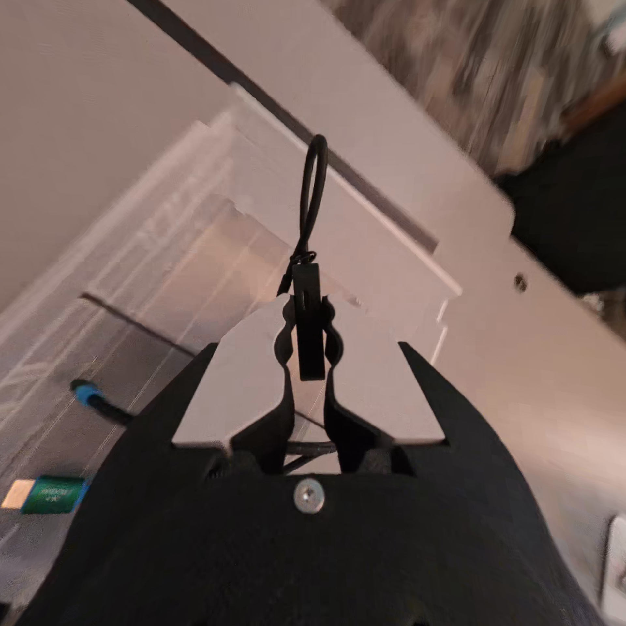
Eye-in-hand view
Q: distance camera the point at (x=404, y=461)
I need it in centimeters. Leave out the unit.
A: 6.1
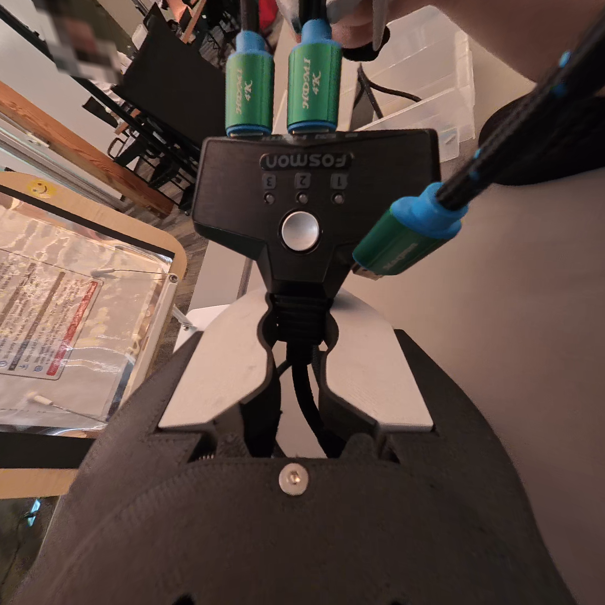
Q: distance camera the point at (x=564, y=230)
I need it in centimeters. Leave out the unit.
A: 25.4
